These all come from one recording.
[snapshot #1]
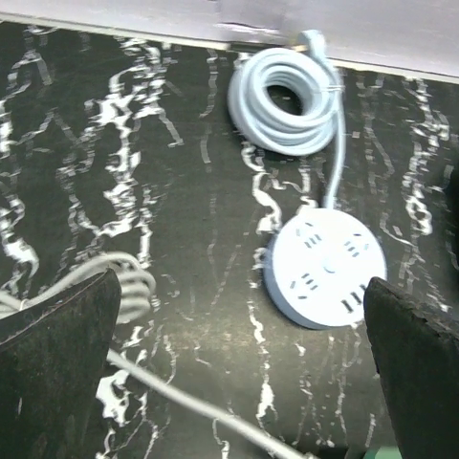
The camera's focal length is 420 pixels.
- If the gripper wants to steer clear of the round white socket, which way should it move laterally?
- left
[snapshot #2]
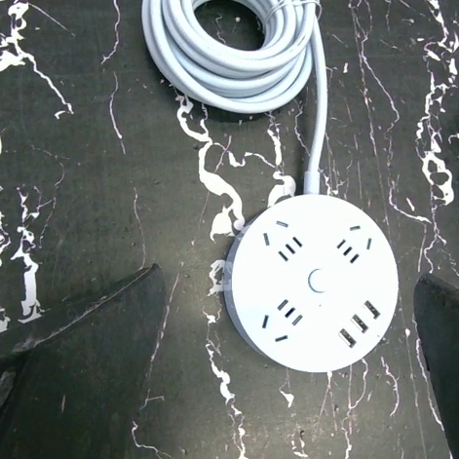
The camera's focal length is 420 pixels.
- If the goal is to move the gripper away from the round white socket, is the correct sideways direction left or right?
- left
